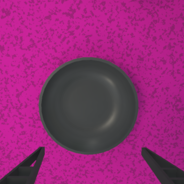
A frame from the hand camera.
Prompt: depth from camera for the bowl seen at (88, 105)
I need it in metres.
Response: Estimated at 0.218 m.

Prompt: Determine the distance from the spot at (160, 86) to the spot at (132, 143). I need it in metres.
Response: I get 0.079 m.

Prompt: For this image, determine the depth of the spot at (132, 143). I need it in metres.
Response: Around 0.233 m.

Prompt: I want to know how far the spot at (128, 17) is from the camera. I need it in metres.
Response: It's roughly 0.208 m from the lens.

